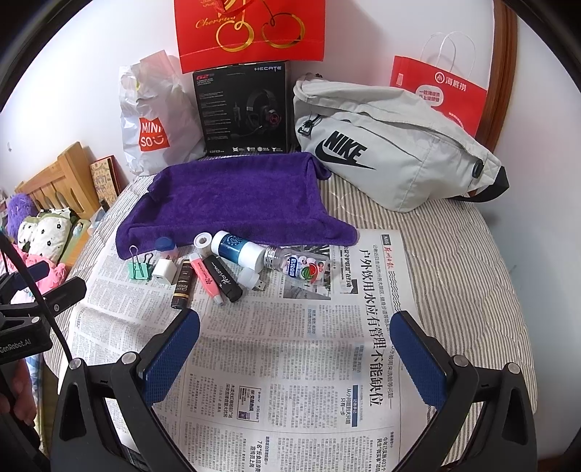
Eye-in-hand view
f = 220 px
<question>What distance separates the striped bed at (454, 254) from the camera in cm? Round it. Reply in plain English.</question>
<answer>About 32 cm.</answer>
<question>depth of the point at (109, 236)
Give it in cm. Round it. Reply in plain English.</question>
<answer>The point at (109, 236) sits about 35 cm away.</answer>
